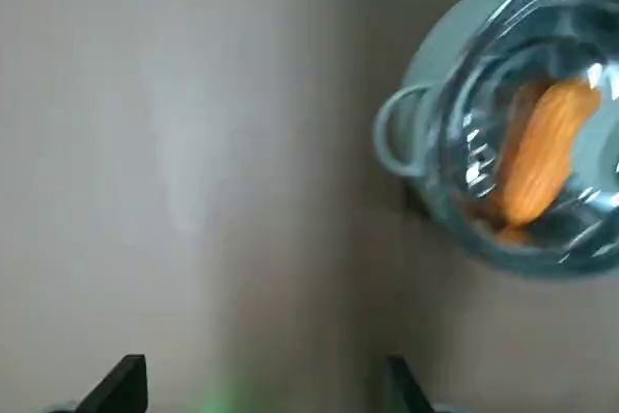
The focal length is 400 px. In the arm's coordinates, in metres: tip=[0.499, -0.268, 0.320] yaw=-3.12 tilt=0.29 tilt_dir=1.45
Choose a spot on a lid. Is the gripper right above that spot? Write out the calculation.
Lid: pixel (551, 37)
Where the gripper would land: (298, 161)
Offset right in the image ≈ 0.222 m
Offset up in the image ≈ 0.123 m
Image right, in the arm's axes = (cos(yaw), sin(yaw)) = (cos(-3.12), sin(-3.12)) = (-1.000, -0.022)
Image up, in the arm's axes = (-sin(yaw), cos(yaw)) = (0.022, -1.000)
Move = offset right × image right + offset up × image up = 0.222 × (-1.000, -0.022) + 0.123 × (0.022, -1.000) = (-0.219, -0.128) m
Target = tip + move = (0.499, -0.268) + (-0.219, -0.128) = (0.280, -0.396) m
Length of the move = √((-0.219)² + (-0.128)²) = 0.254 m
Lined up (within 0.02 m)? 0.254 ≥ 0.02, so no
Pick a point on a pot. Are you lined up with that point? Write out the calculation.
Pot: pixel (466, 106)
Where the gripper would land: (298, 161)
Offset right in the image ≈ 0.131 m
Offset up in the image ≈ 0.073 m
Image right, in the arm's axes = (cos(yaw), sin(yaw)) = (cos(-3.12), sin(-3.12)) = (-1.000, -0.022)
Image up, in the arm's axes = (-sin(yaw), cos(yaw)) = (0.022, -1.000)
Move = offset right × image right + offset up × image up = 0.131 × (-1.000, -0.022) + 0.073 × (0.022, -1.000) = (-0.129, -0.076) m
Target = tip + move = (0.499, -0.268) + (-0.129, -0.076) = (0.370, -0.344) m
Length of the move = √((-0.129)² + (-0.076)²) = 0.150 m
Lined up (within 0.02 m)? 0.150 ≥ 0.02, so no
